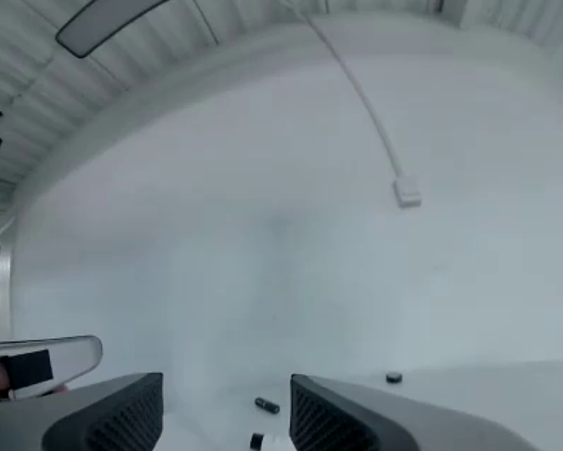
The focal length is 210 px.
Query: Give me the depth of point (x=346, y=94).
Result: 0.932m
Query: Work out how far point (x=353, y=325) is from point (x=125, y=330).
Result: 0.956m
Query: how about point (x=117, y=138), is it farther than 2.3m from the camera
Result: no
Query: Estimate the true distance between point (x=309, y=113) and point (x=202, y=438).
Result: 1.147m
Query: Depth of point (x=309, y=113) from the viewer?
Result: 0.922m
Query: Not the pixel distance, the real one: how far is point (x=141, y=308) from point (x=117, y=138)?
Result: 1.090m
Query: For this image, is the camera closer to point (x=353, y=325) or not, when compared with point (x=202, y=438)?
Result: no
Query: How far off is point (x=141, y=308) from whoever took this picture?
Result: 0.749m
